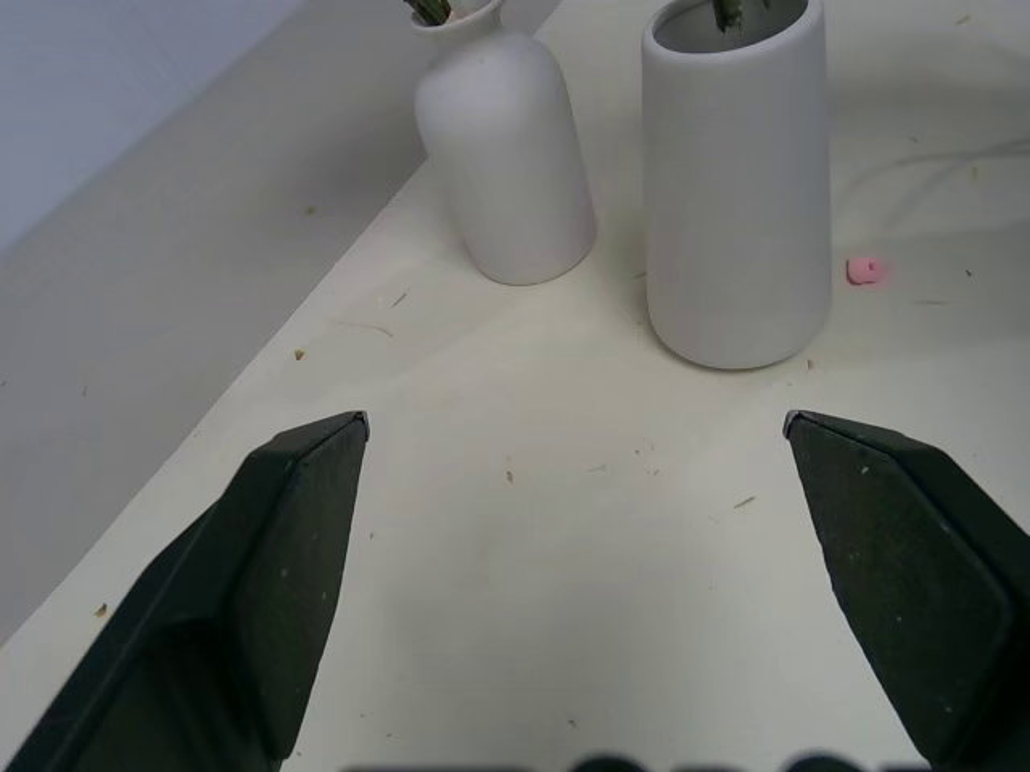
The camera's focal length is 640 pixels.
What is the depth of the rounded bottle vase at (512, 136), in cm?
30.5
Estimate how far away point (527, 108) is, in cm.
28.2
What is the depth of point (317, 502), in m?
0.079
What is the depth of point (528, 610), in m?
0.247
